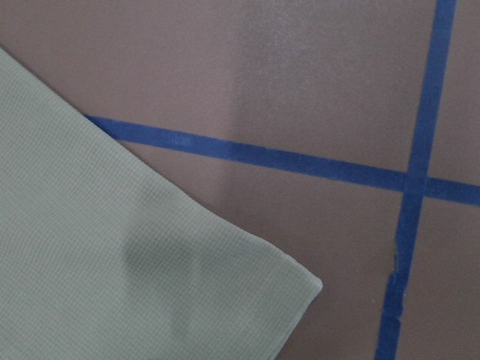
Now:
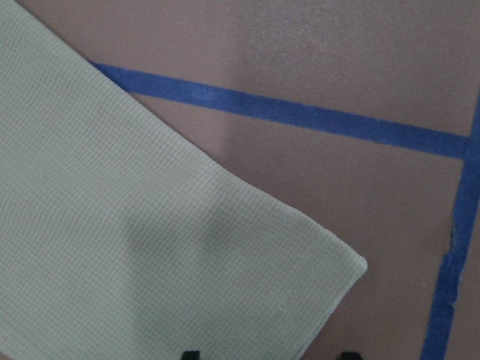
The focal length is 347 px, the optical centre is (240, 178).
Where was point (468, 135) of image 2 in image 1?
[405, 171]
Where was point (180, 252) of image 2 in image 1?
[162, 277]
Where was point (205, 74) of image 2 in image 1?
[182, 124]
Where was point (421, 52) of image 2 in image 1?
[363, 102]
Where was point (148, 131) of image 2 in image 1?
[134, 173]
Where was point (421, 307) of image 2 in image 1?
[371, 322]
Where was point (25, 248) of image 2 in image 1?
[27, 276]
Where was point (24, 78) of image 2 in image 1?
[28, 129]
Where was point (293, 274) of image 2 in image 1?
[260, 295]
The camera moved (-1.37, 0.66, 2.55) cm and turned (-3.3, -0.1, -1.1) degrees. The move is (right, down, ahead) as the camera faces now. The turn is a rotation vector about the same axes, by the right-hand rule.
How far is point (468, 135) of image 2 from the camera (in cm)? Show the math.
In image 1: (405, 171)
Lens distortion: small
With the camera's turn undone = (405, 171) rotated by (3.3, 0.1, 1.1) degrees = (406, 154)
Disparity in x = 406 − 468 = -62 px
Pixels from centre = 406 − 240 = 166 px
Depth = (focal length × move right − pixels from centre × move ahead) ÷ disparity = (347 × (-1.37) − 166 × 2.55) ÷ (-62) = (-475.39 − 423.3) ÷ (-62) = -898.69 ÷ (-62) = 14.5 cm
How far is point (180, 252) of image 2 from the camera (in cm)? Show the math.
In image 1: (162, 277)
Lens distortion: small
With the camera's turn undone = (162, 277) rotated by (3.3, 0.1, 1.1) degrees = (162, 254)
Disparity in x = 162 − 180 = -18 px
Pixels from centre = 162 − 240 = -78 px
Depth = (focal length × move right − pixels from centre × move ahead) ÷ disparity = (347 × (-1.37) − (-78) × 2.55) ÷ (-18) = (-475.39 − (-198.9)) ÷ (-18) = -276.49 ÷ (-18) = 15.4 cm
